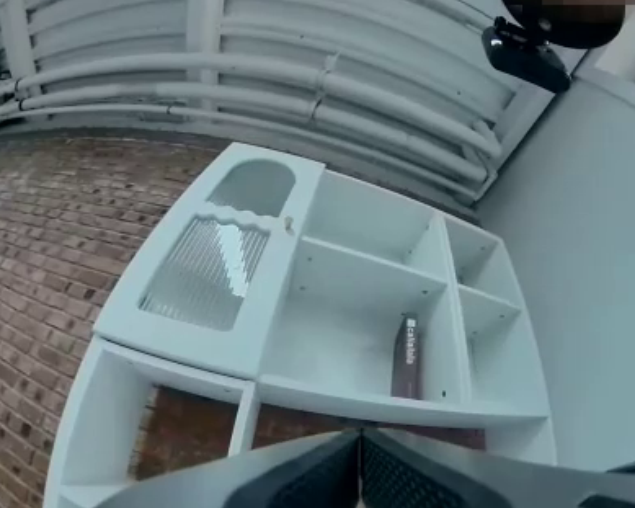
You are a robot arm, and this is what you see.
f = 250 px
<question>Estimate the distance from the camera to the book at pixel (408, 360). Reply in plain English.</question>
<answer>That's 49.5 centimeters.</answer>
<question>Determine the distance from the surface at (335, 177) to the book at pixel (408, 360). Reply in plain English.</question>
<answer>The distance is about 57.8 centimeters.</answer>
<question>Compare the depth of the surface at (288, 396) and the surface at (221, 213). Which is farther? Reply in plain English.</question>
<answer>The surface at (221, 213) is farther.</answer>
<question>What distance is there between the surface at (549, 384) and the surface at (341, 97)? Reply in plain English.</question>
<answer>They're about 161.6 centimeters apart.</answer>
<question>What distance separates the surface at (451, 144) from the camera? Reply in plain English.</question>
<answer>Estimated at 147.4 centimeters.</answer>
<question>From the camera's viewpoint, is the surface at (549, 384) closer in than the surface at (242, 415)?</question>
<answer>Nope.</answer>
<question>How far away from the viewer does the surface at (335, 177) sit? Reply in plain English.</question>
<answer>78.0 centimeters or so.</answer>
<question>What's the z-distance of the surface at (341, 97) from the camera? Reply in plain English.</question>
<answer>Its depth is about 120.4 centimeters.</answer>
